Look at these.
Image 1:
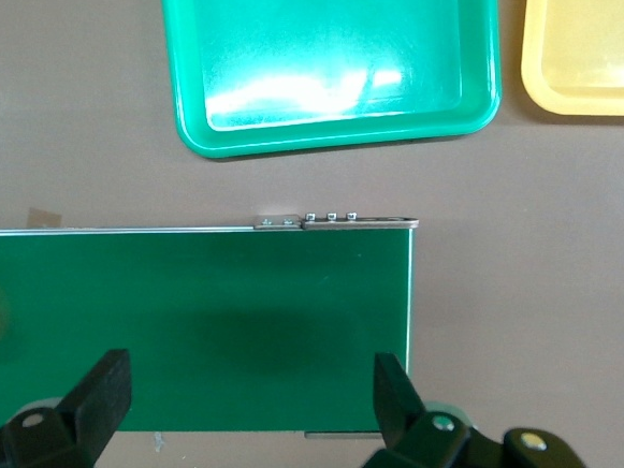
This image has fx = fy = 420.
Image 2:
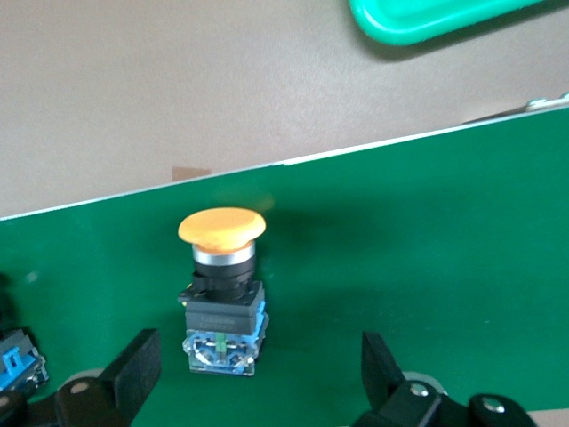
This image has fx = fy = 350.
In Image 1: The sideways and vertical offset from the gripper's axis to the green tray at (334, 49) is 0.055 meters to the right and 0.171 meters up.
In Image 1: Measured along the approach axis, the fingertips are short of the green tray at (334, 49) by 0.195 meters.
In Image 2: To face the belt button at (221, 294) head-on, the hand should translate 0.019 meters to the left and 0.024 meters up.
